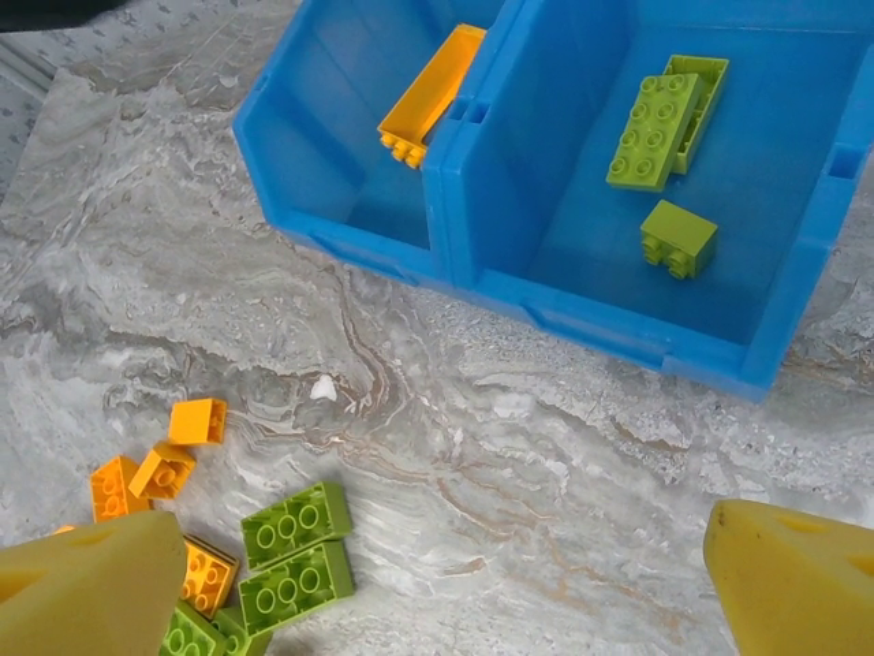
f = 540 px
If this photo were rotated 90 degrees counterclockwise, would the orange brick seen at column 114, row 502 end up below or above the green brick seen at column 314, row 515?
below

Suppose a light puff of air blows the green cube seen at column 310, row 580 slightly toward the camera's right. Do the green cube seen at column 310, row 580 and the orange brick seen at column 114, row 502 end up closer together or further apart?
further apart

